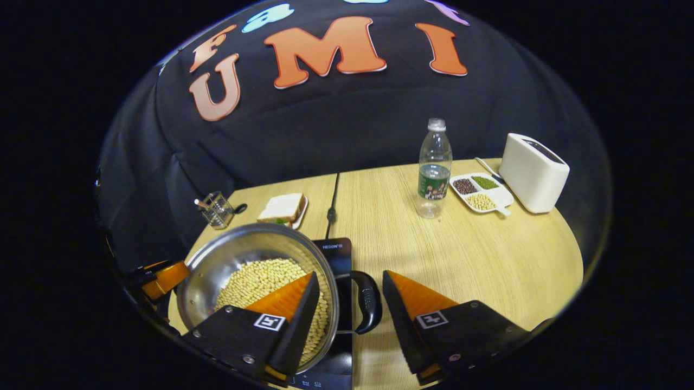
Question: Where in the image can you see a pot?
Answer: (238,254)

